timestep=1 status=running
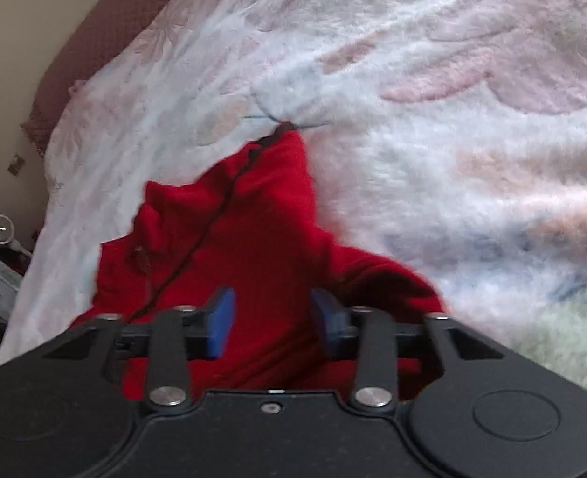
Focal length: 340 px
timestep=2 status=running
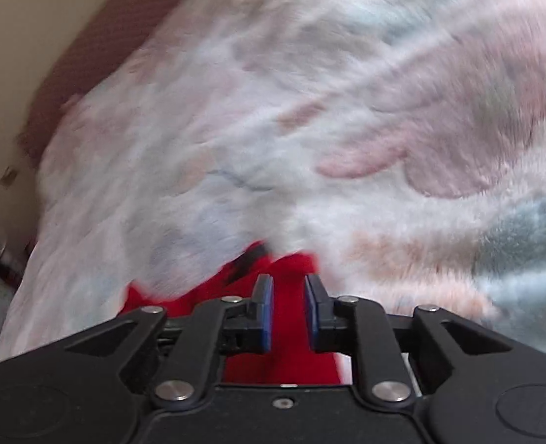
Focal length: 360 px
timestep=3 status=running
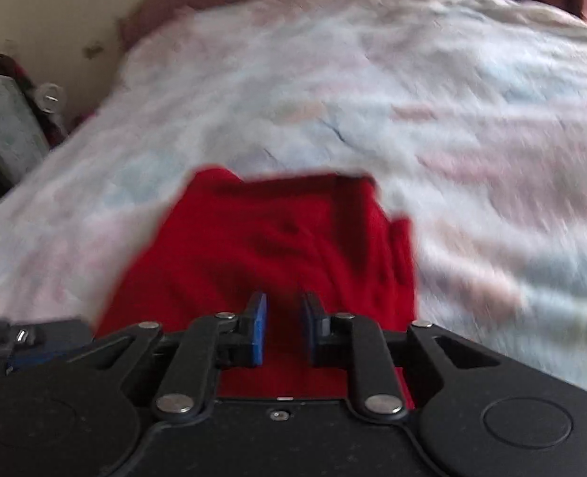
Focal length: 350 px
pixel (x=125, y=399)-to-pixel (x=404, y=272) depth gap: 155 mm.
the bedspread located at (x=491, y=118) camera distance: 326 mm.
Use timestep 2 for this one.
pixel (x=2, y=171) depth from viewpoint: 1932 mm.
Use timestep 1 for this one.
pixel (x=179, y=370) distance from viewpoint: 66 mm.
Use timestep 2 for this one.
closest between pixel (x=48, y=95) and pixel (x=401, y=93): Pixel (x=401, y=93).
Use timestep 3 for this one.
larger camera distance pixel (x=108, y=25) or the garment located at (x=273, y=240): Pixel (x=108, y=25).
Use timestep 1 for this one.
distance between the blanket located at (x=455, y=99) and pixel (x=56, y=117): 1894 mm.
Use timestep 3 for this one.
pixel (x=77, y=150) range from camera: 925 mm.
